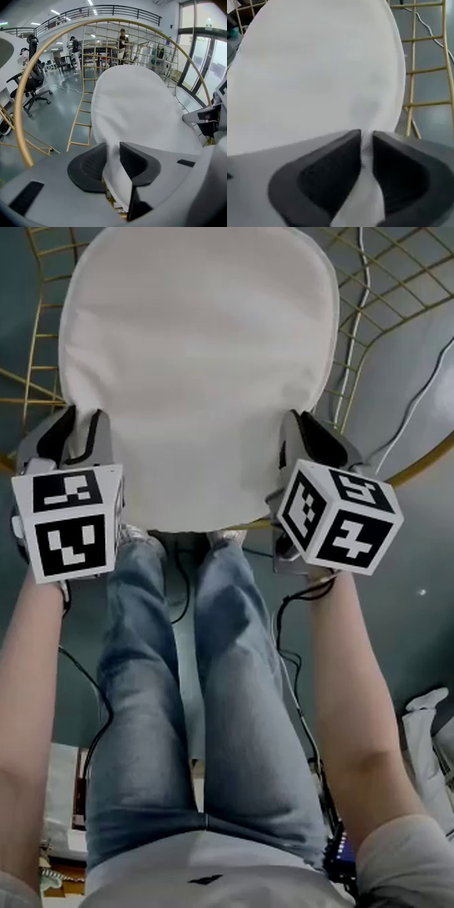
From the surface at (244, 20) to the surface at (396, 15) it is 133.4cm.
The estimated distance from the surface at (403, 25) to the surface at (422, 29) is 14.6cm.
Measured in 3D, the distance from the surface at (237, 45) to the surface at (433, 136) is 248.2cm.
